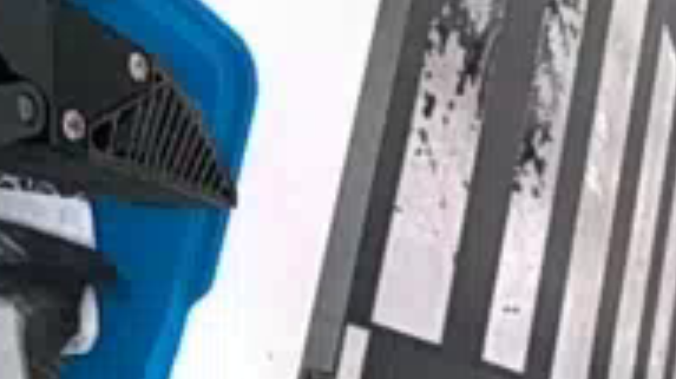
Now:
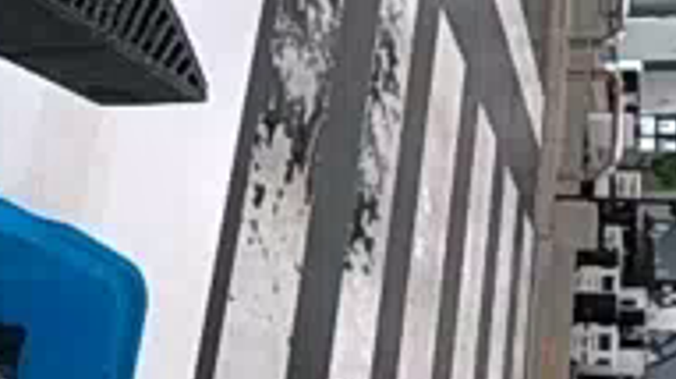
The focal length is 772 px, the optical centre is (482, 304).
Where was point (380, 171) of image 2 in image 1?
[555, 90]
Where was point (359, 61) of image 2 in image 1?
out of view
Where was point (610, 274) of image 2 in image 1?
out of view
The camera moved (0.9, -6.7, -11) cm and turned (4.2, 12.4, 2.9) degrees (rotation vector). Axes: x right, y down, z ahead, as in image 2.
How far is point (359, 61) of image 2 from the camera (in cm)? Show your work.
Match in image 1: out of view, so can't triangulate
Depth ≈ 284.1 cm
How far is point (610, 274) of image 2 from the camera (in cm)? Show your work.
Match in image 1: out of view, so can't triangulate
Depth ≈ 956.3 cm
